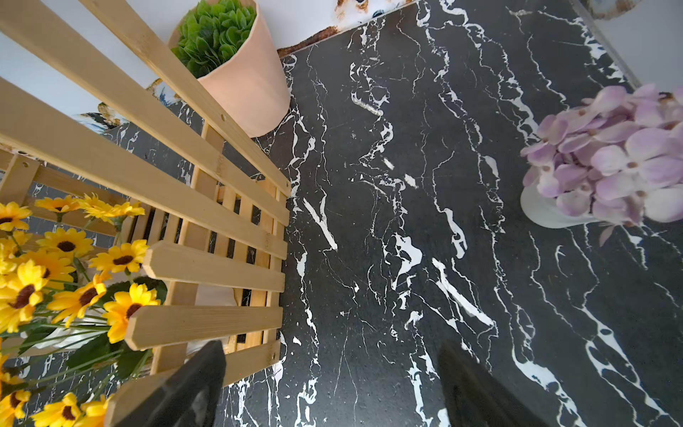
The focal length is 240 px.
<question>How far apart sideways are the gripper tips and the beige succulent pot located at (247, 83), and in what direction?</question>
<answer>Left by 0.104m.</answer>
<question>How far forward must the end effector still travel before its fingertips draw level with the beige succulent pot?</question>
<answer>0.261m.</answer>
<question>How far do you have to raise or lower the gripper, in its own frame, to point straight at the beige succulent pot?</question>
<answer>Up by 0.093m.</answer>
